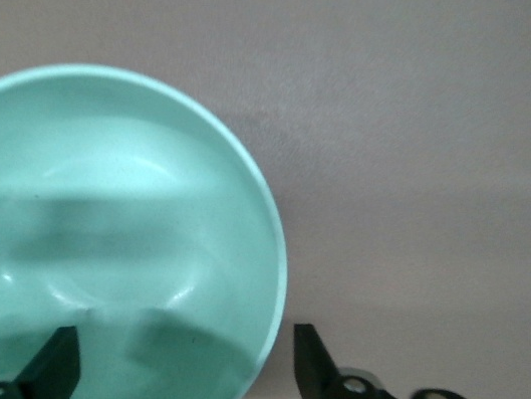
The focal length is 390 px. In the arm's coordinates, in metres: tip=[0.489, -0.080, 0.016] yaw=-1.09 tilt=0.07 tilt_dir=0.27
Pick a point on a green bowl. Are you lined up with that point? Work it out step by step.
Green bowl: at (76, 194)
Spot straight below the gripper: (187, 332)
Offset right in the picture ≈ -0.048 m
Offset up in the picture ≈ 0.060 m
Picture right, in the arm's axes = (cos(yaw), sin(yaw)) = (cos(-1.09), sin(-1.09)) = (0.462, -0.887)
Picture up, in the arm's axes = (-sin(yaw), cos(yaw)) = (0.887, 0.462)
Move = offset right · picture right + offset up · picture up = -0.048 · (0.462, -0.887) + 0.060 · (0.887, 0.462) = (0.031, 0.070) m
Target = tip + move = (0.489, -0.080) + (0.031, 0.070) = (0.520, -0.010) m
Distance to move = √(0.031² + 0.070²) = 0.077 m
Lined up (within 0.02 m)? 0.077 ≥ 0.02, so no
